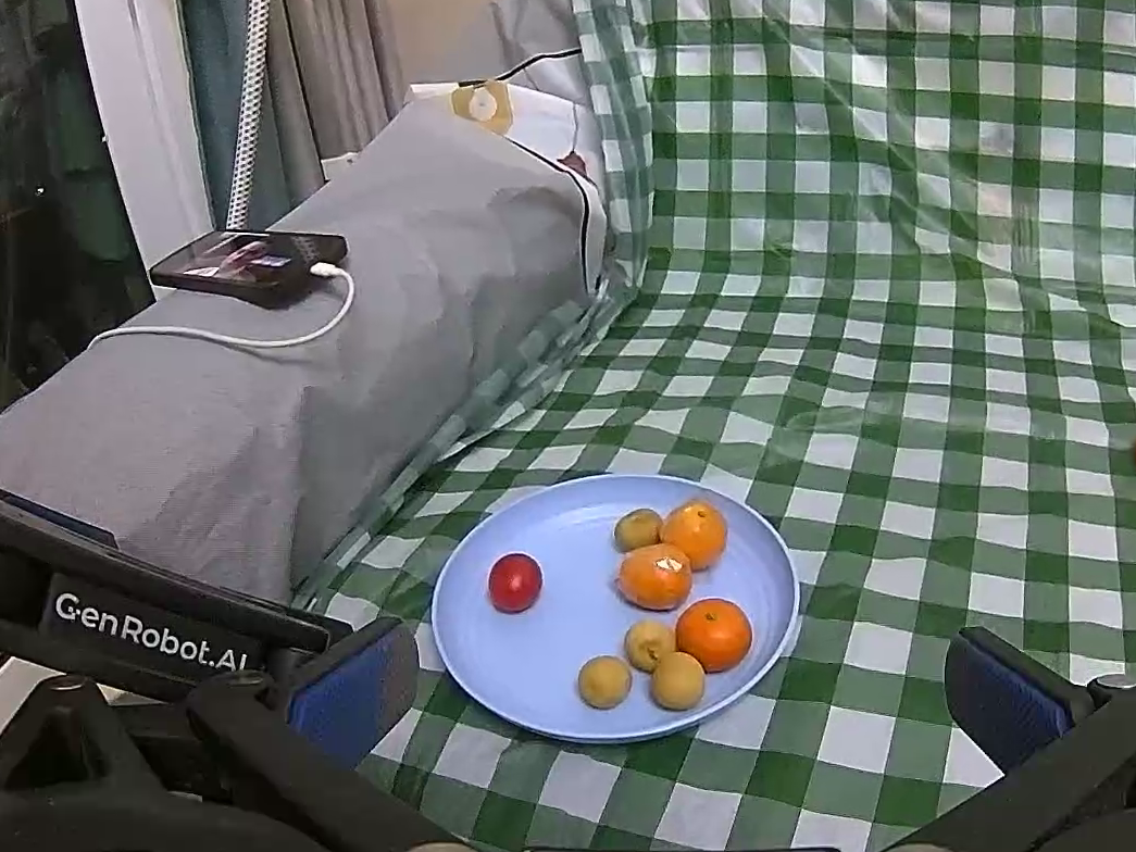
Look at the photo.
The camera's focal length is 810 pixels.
Question: Does moving the black phone to the image centre require increasing its x-coordinate?
Answer: Yes.

Question: If one sentence says the checked cloth located at 988,163 is not left of centre and another says the checked cloth located at 988,163 is not right of centre, which sentence is wrong, the second or the first?
Answer: The second.

